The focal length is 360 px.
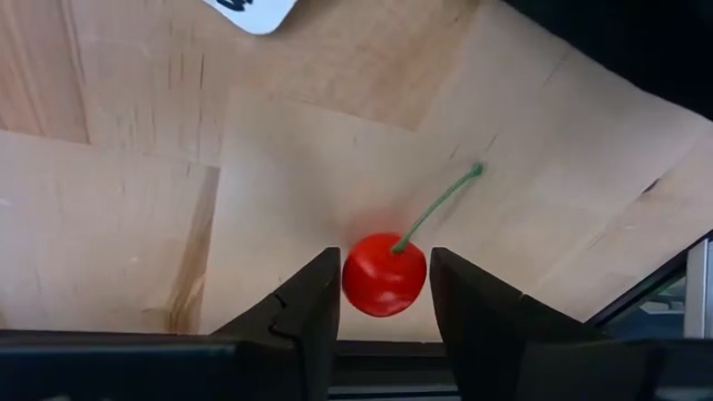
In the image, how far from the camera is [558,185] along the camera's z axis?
0.113 m

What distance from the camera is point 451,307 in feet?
0.289

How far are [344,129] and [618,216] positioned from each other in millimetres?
108

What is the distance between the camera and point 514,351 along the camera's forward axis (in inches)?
2.42

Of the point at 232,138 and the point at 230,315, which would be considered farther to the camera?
the point at 230,315

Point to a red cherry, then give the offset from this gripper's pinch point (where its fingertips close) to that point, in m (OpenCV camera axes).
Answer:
(384,274), offset (-0.003, 0.000, -0.011)

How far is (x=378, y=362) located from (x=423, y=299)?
40mm

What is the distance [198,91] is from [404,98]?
45 millimetres

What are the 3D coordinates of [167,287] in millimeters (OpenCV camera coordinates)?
(-62, 27, 116)

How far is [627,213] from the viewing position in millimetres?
128

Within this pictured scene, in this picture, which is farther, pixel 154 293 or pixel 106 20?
pixel 154 293

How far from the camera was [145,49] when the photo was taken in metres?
0.068

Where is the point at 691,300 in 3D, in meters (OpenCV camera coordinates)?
(0.141, 0.041, 0.151)

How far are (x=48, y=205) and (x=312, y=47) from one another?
76mm

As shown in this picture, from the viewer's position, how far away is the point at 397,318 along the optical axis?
15.4cm

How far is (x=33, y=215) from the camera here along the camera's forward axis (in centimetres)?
8.9

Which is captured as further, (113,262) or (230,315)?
(230,315)

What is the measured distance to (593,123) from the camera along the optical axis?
97mm
